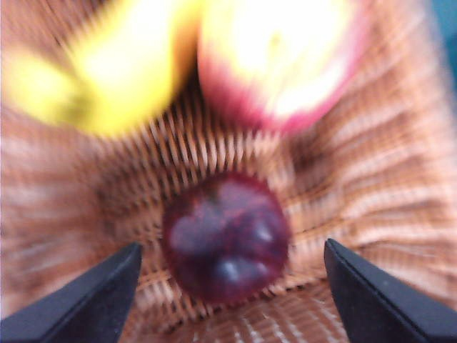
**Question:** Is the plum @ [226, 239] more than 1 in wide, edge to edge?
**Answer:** Yes.

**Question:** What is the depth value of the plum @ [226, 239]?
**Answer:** Somewhere near 13.2 cm.

